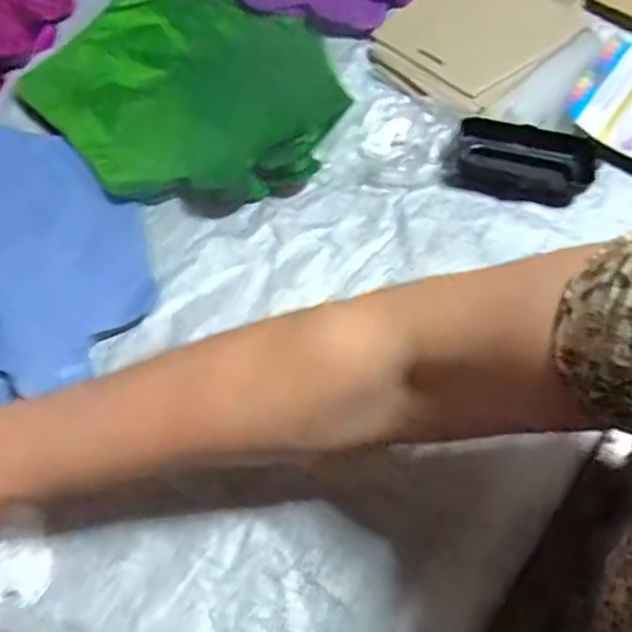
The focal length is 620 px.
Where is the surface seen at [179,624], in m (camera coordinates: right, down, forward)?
(-0.075, 0.170, 0.344)

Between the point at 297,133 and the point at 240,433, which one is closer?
the point at 240,433

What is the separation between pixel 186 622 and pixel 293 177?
0.32m

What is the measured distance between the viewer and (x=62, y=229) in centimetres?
46.0

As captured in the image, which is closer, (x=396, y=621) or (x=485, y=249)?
(x=396, y=621)

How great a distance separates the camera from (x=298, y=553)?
36.1 cm

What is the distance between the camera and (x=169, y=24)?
557 millimetres

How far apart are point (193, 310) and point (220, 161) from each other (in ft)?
0.42

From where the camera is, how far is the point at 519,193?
0.49m

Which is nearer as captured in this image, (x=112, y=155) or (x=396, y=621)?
(x=396, y=621)

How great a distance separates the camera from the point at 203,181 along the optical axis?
47.5 cm

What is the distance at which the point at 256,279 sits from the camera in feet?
1.48

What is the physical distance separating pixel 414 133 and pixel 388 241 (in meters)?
0.10

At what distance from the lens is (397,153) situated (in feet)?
1.66

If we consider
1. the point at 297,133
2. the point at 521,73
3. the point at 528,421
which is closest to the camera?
the point at 528,421

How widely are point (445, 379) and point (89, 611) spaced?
0.23 m

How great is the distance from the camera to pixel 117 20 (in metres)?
0.55

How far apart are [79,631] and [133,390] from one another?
5.89 inches

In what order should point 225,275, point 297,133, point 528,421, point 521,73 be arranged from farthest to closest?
1. point 521,73
2. point 297,133
3. point 225,275
4. point 528,421

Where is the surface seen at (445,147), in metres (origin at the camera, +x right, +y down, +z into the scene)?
(0.106, -0.137, 0.503)

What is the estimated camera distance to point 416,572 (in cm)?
35.4

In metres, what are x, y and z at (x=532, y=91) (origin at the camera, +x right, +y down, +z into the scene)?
(0.190, -0.197, 0.544)

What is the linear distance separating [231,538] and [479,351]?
0.632ft
